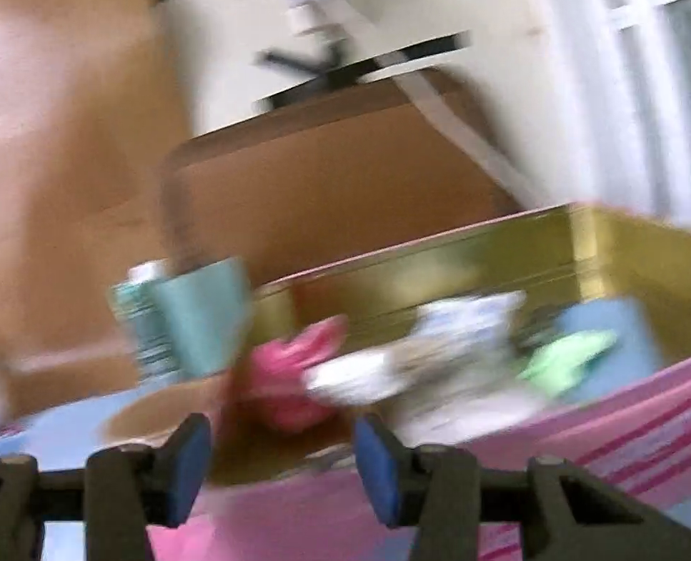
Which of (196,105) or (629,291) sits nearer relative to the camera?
(629,291)

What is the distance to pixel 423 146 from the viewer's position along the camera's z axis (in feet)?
1.625

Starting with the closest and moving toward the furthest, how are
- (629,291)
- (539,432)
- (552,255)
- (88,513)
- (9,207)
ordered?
(88,513) → (539,432) → (629,291) → (552,255) → (9,207)

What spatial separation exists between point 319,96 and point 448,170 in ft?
0.475

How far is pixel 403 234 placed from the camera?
51.0cm

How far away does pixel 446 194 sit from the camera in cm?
50.5

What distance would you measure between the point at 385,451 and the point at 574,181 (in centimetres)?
52.2

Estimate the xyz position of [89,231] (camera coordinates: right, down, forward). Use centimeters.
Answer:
(-27.1, -5.4, 51.3)

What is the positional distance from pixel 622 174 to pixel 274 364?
431mm

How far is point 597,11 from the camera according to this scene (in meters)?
0.451

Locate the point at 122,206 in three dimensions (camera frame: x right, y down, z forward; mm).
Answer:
(-230, -78, 509)

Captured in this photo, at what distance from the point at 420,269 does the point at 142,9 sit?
0.372 metres

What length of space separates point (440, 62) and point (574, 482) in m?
0.496

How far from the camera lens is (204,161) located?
1.612 ft

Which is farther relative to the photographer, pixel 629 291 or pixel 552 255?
pixel 552 255

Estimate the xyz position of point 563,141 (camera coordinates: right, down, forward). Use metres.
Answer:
(0.242, -0.151, 0.530)

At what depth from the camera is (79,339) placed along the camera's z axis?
0.537m

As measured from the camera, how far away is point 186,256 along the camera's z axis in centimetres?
51.0

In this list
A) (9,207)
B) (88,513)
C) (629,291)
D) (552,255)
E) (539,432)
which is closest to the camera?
(88,513)

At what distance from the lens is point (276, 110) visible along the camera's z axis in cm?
49.9

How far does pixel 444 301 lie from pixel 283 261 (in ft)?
0.552

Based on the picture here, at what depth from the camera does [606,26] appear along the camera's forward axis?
0.448m

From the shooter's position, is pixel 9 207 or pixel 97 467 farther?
pixel 9 207
